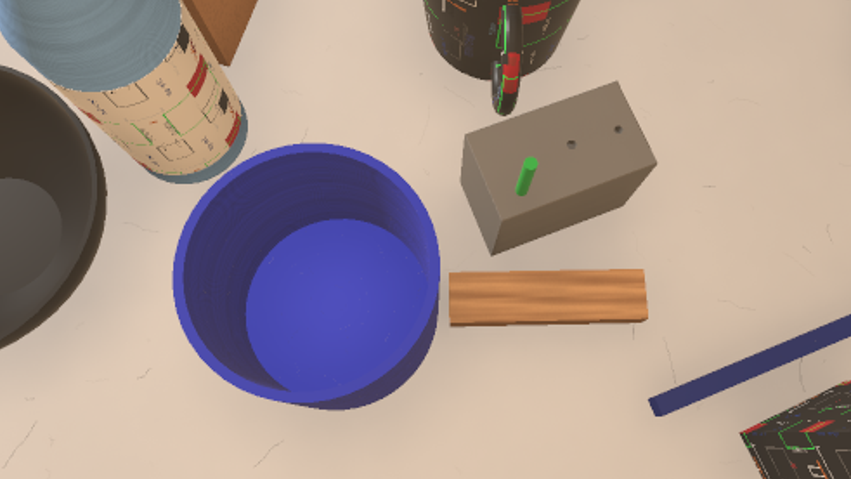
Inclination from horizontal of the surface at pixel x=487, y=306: 0 degrees
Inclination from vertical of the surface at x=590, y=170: 90 degrees
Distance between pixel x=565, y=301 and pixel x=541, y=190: 3 inches
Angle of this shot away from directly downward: 15 degrees
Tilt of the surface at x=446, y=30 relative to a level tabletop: 85 degrees
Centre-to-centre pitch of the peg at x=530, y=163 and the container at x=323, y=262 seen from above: 4 inches
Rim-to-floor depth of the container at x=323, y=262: 4 inches
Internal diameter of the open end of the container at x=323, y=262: 4 inches
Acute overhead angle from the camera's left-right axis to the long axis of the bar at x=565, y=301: 1 degree
